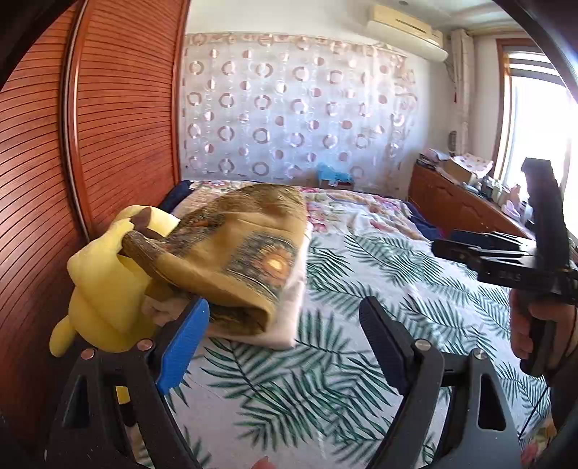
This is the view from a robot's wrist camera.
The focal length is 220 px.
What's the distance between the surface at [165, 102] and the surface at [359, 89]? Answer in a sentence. The distance is about 1.56 metres.
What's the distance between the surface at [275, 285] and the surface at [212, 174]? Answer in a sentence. The distance is about 1.93 metres.
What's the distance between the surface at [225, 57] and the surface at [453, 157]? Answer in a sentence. The distance is about 2.15 metres.
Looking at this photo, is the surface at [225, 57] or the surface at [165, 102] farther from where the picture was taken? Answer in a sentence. The surface at [225, 57] is farther.
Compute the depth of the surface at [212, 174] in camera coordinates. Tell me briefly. Roughly 1.91 metres.
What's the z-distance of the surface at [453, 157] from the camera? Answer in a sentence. I'd estimate 1.43 metres.
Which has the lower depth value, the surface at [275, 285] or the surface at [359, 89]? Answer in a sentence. That's the surface at [275, 285].
